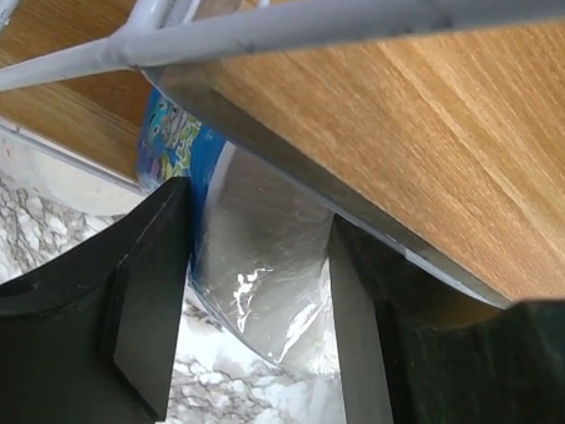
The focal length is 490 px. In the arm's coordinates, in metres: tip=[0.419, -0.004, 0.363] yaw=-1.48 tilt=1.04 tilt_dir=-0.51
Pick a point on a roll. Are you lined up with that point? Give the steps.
Roll: at (251, 250)
Spot straight below the gripper: (117, 178)
Offset right in the image ≈ -0.018 m (measured parallel to the ground, though from here the point appears right of the landing spot)
Offset up in the image ≈ -0.005 m
Image right, in the arm's axes = (cos(yaw), sin(yaw)) = (cos(-1.48), sin(-1.48)) = (0.091, -0.996)
Image up, in the arm's axes = (-sin(yaw), cos(yaw)) = (0.996, 0.091)
Move = offset right · image right + offset up · image up = -0.018 · (0.091, -0.996) + (-0.005) · (0.996, 0.091) = (-0.007, 0.017) m
Goal = tip + move = (0.419, -0.004) + (-0.007, 0.017) = (0.412, 0.013) m
Distance to move = √((-0.007)² + 0.017²) = 0.018 m
Lined up (within 0.02 m)? 0.018 < 0.02, so yes
